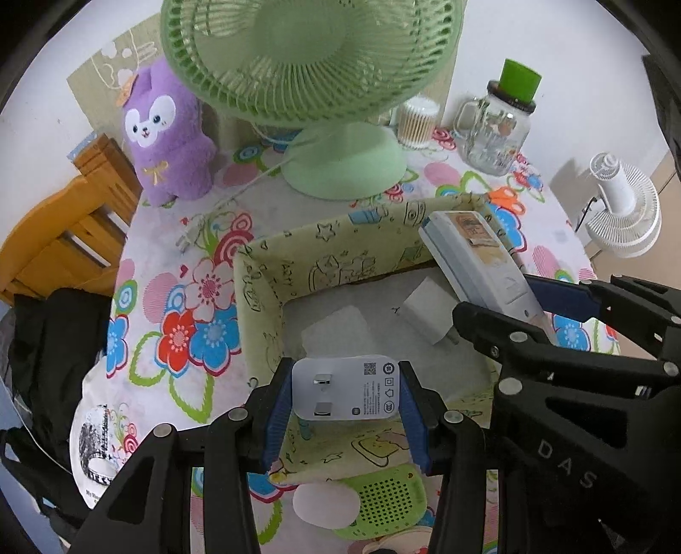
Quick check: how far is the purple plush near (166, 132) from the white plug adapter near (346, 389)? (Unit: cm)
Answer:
About 34.8 centimetres
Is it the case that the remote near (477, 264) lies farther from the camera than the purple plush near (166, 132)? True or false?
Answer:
False
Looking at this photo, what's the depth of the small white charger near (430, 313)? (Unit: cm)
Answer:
About 21.2 centimetres
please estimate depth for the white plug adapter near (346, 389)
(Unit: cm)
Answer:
About 10.5 centimetres
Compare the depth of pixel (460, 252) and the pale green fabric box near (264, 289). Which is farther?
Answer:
The pale green fabric box near (264, 289)
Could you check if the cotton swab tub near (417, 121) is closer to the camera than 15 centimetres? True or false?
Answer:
False
